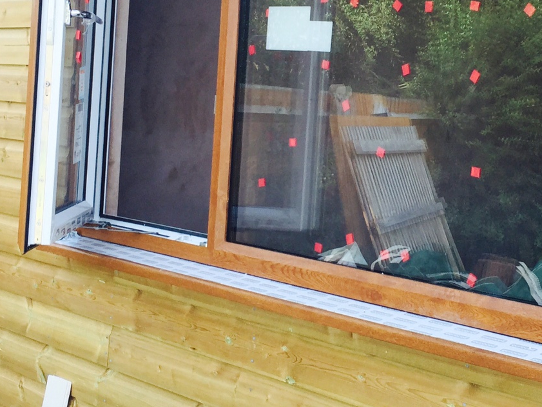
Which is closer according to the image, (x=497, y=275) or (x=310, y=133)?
(x=497, y=275)

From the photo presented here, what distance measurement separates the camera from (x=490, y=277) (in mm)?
2580

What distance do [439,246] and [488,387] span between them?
0.42 m

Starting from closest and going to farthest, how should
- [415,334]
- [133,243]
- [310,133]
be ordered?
[415,334] < [310,133] < [133,243]

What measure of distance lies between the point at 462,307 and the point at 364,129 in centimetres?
66

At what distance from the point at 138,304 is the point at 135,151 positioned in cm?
255

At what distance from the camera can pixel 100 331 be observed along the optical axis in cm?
391

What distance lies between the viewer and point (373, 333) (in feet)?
8.61

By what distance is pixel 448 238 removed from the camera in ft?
8.84

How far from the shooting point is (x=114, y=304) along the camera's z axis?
3.84m

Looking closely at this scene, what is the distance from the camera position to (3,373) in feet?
14.7

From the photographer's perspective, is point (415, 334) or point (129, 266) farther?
point (129, 266)

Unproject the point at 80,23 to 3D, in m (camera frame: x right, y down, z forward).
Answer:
(-0.69, -0.66, 3.74)

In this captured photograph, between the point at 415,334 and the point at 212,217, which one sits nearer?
the point at 415,334

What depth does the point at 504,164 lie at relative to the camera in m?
2.56

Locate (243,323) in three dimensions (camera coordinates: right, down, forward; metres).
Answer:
(-0.08, 0.38, 3.27)

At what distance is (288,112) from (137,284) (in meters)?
0.93

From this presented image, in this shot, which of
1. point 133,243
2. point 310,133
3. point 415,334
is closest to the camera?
point 415,334

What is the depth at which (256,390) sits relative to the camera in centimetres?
323

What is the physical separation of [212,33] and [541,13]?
3.88 m

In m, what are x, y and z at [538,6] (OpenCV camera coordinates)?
(0.68, -0.50, 2.46)

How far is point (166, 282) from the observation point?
3403 millimetres

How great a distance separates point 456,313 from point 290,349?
67 cm
